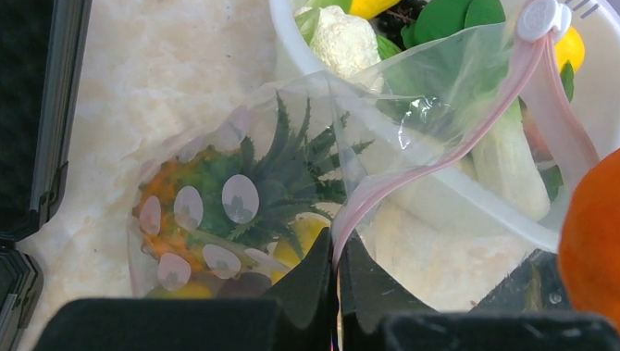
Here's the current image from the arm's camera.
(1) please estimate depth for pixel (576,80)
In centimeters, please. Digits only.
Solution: 42.8
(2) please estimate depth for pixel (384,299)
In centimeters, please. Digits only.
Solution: 8.1
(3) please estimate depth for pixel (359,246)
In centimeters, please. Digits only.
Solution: 12.0
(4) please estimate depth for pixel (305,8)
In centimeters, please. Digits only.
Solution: 37.2
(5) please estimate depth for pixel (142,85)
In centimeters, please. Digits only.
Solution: 38.0
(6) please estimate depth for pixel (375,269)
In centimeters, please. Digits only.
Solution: 10.0
